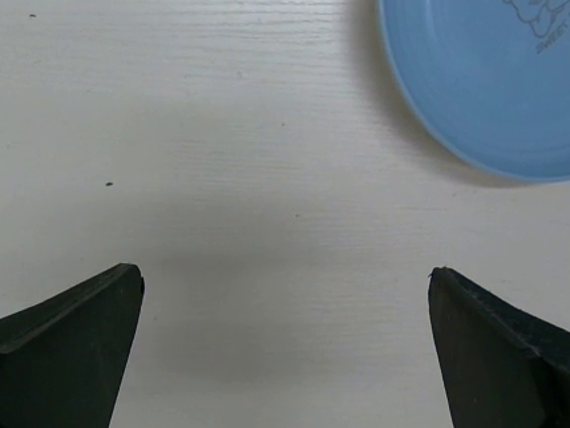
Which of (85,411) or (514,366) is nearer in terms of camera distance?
(514,366)

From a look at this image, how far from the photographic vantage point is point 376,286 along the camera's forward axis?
0.326 metres

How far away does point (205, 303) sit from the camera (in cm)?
32.0

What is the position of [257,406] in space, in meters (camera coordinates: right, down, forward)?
(-0.018, 0.125, 0.339)

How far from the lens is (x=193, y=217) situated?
30.8 centimetres

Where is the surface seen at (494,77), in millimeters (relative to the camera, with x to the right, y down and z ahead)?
(118, -77, 289)

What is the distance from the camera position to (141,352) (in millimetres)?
325

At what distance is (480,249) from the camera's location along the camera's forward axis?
0.325 m

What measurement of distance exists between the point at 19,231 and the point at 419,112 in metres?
0.233

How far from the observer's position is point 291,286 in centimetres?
32.2

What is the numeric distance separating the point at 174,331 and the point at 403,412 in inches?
6.39

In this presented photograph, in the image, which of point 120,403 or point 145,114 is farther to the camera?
point 120,403

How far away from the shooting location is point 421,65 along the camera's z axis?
28.0cm

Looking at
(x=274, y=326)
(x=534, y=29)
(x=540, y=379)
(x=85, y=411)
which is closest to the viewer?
(x=540, y=379)

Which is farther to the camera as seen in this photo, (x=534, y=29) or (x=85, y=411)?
(x=534, y=29)

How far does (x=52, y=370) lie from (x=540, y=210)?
30.4 cm

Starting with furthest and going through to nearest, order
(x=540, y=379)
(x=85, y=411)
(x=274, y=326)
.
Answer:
1. (x=274, y=326)
2. (x=85, y=411)
3. (x=540, y=379)

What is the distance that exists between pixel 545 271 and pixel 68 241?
29.7 centimetres

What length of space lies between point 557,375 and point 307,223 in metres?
0.244

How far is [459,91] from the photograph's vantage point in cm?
28.8

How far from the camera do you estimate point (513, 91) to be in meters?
0.292

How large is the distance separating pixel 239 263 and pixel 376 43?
151 millimetres

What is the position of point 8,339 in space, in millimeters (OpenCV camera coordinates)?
(-48, 22, 91)
